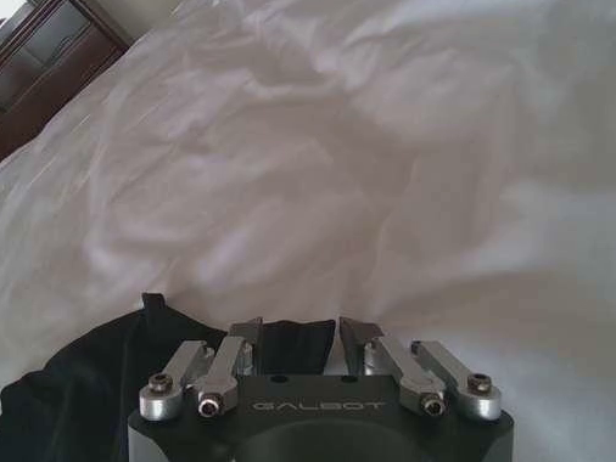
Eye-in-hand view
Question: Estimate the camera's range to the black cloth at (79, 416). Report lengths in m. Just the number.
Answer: 0.309

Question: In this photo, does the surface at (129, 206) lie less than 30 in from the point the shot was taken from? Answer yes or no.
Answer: yes

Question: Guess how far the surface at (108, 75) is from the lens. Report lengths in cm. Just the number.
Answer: 115.1

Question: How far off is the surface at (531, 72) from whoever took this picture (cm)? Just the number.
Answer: 24.8

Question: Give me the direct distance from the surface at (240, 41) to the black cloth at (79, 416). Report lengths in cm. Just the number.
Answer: 47.0

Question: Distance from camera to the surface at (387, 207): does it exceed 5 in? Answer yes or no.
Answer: yes

